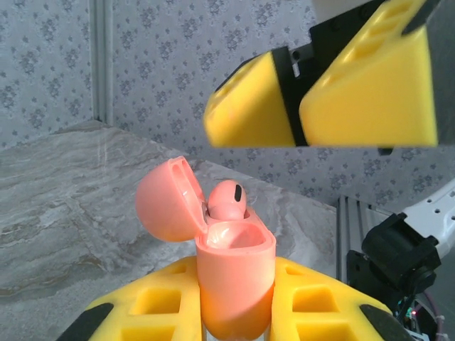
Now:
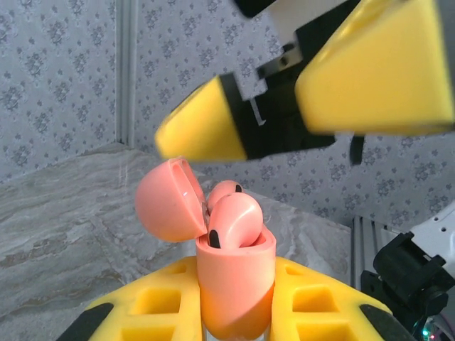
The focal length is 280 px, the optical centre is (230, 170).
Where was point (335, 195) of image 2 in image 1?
[322, 175]
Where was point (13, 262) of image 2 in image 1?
out of view
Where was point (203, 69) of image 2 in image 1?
[186, 41]
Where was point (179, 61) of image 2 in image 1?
[160, 31]
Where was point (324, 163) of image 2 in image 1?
hidden
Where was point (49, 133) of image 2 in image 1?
[16, 108]
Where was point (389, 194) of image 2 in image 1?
[375, 174]
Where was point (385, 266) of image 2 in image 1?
[375, 248]
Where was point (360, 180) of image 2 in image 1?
[346, 159]
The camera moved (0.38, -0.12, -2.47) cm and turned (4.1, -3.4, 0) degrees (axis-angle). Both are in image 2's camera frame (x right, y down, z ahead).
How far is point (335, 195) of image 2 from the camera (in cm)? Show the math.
Match in image 1: (322, 175)
Lens distortion: small
Without the rotation = (322, 175) rotated by (-4.1, 3.4, 0) degrees = (341, 195)
Parallax in x = 341 − 335 = 6 px, too small to triangulate
Depth ≈ 72.6 cm
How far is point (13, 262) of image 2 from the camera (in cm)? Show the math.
Match in image 1: out of view, so can't triangulate
Depth ≈ 41.4 cm
